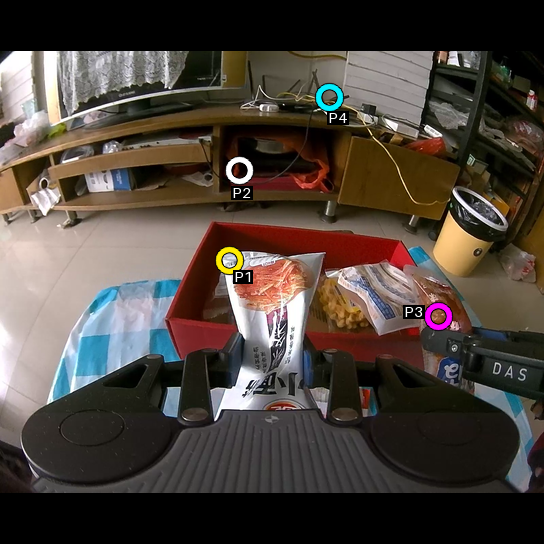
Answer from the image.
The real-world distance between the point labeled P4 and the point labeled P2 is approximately 546 millimeters.
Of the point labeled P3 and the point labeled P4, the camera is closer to the point labeled P3.
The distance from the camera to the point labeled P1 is 166 millimeters.
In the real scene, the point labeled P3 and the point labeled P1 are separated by 157 millimeters, point to point.
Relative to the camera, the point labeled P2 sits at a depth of 768 millimeters.
